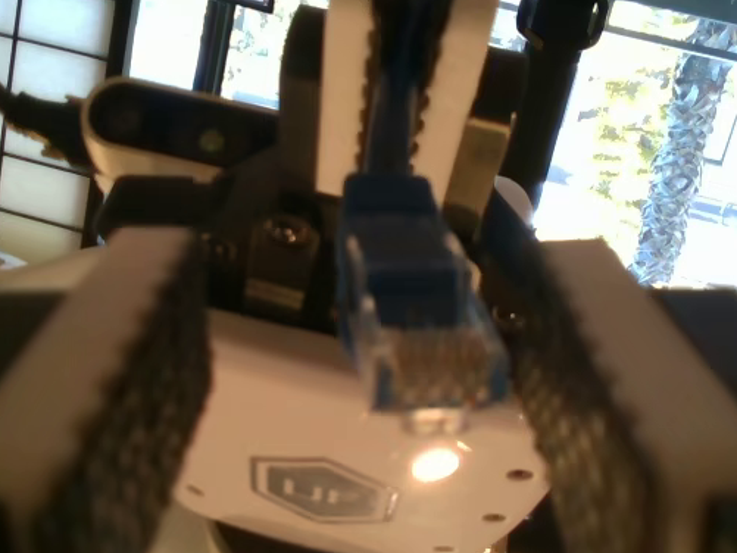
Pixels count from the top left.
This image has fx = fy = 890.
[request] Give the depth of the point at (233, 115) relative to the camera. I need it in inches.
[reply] approximately 9.2 inches
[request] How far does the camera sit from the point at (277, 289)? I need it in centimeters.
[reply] approximately 18.0 centimeters
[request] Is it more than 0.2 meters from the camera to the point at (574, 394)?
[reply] no
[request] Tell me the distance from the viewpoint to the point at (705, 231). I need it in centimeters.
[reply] approximately 313.9 centimeters
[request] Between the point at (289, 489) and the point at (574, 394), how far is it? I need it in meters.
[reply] approximately 0.143 meters
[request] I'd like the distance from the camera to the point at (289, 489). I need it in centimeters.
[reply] approximately 22.4 centimeters
